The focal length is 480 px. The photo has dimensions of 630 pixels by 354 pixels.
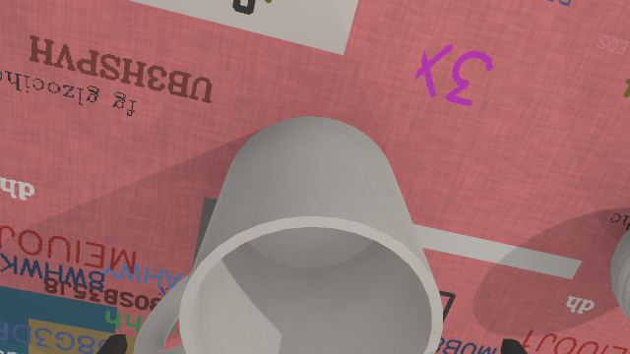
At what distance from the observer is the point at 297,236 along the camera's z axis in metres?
0.203

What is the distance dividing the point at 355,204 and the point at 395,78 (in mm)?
72

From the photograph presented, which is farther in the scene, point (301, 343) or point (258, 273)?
point (258, 273)

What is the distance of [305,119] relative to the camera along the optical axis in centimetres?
18.1

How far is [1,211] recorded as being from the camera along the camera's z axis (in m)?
0.201

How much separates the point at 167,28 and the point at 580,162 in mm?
167

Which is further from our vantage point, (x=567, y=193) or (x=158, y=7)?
(x=567, y=193)

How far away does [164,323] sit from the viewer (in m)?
0.177

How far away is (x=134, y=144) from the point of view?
0.189m

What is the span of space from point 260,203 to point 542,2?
123 millimetres

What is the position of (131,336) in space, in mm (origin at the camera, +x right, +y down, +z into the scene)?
(-87, 76, 230)

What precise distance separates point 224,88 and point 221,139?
20mm

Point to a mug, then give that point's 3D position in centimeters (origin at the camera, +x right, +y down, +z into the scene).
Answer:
(304,265), at (-0.4, 3.9, 20.9)

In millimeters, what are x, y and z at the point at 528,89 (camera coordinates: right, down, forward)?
(80, -33, 181)

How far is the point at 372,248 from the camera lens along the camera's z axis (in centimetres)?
20.1

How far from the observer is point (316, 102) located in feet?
0.598

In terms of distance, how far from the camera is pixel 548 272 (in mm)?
217
